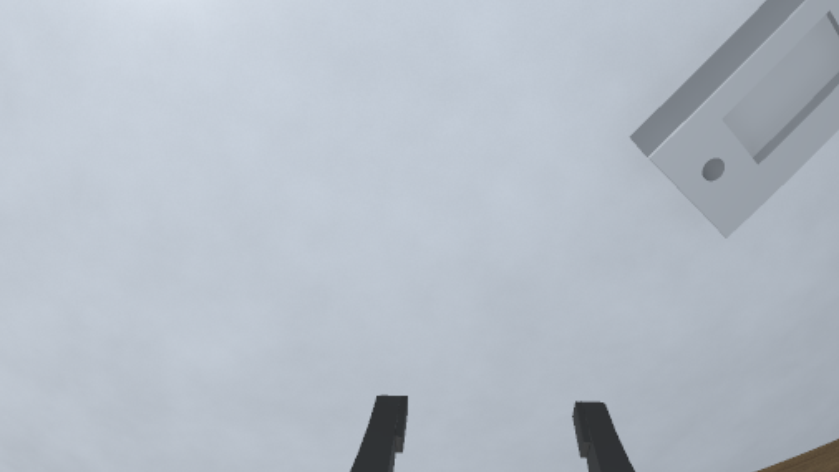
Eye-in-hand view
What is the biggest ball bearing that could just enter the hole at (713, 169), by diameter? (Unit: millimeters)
10

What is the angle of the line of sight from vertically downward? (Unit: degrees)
34

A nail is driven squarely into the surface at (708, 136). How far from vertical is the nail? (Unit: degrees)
0

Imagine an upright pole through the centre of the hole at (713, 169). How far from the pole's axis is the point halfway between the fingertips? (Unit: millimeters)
103

